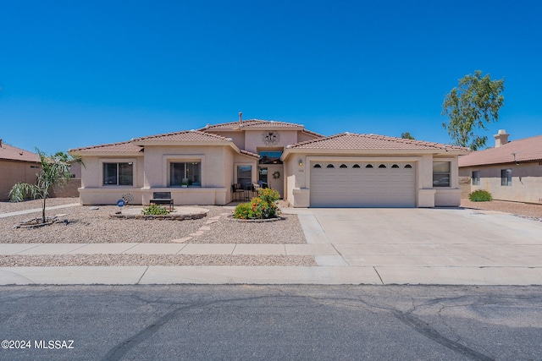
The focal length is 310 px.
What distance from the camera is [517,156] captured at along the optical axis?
21.3 meters

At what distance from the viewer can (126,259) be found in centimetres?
679

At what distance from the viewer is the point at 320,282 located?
5.54 meters

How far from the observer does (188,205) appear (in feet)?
55.0

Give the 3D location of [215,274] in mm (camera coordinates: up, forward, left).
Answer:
(-1806, 5883, 1066)

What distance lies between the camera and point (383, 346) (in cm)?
346

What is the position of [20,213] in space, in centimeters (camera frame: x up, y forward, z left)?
(-158, 1462, 1194)

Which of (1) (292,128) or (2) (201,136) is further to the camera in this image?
(1) (292,128)

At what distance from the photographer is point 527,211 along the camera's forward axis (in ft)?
52.7

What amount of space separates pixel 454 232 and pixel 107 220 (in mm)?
12446

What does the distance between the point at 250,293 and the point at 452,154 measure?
16.0 meters

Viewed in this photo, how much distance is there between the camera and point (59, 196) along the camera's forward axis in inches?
934

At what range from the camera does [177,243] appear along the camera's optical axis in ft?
27.4

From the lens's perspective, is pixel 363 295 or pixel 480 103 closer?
pixel 363 295

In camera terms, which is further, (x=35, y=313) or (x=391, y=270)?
(x=391, y=270)

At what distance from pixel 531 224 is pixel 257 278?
11.5 m

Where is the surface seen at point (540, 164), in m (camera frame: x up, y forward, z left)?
(1.01, 19.25, -16.95)

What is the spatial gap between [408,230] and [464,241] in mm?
1838

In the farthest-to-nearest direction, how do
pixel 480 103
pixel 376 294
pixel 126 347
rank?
pixel 480 103 → pixel 376 294 → pixel 126 347

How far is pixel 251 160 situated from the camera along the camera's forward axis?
2053cm

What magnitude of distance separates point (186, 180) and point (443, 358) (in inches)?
606

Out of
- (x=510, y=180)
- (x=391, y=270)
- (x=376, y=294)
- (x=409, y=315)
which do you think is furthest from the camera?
(x=510, y=180)

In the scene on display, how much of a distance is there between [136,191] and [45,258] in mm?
11418
